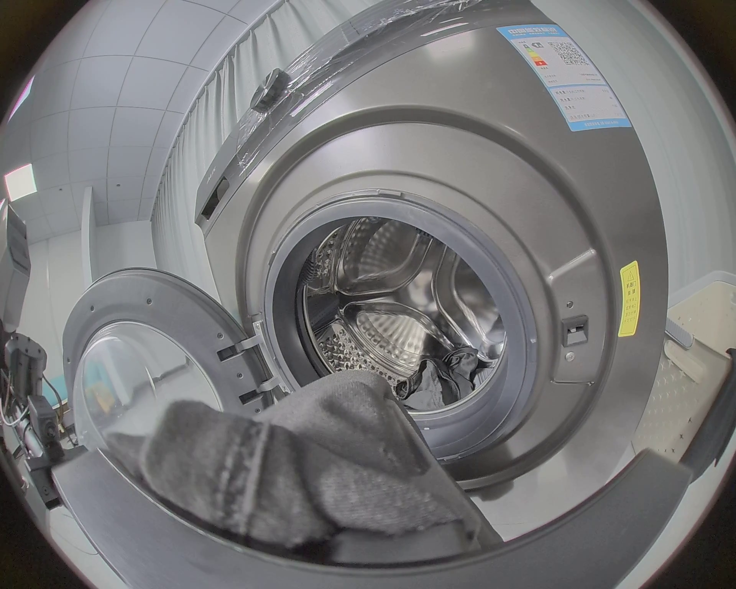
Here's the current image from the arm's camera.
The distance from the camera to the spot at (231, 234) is 26.1 centimeters.
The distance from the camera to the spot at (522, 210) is 11.0 centimeters.
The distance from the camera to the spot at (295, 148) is 17.0 centimeters.
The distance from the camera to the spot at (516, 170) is 10.2 centimeters.
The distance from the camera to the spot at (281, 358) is 28.1 centimeters.
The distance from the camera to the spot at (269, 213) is 22.3 centimeters.
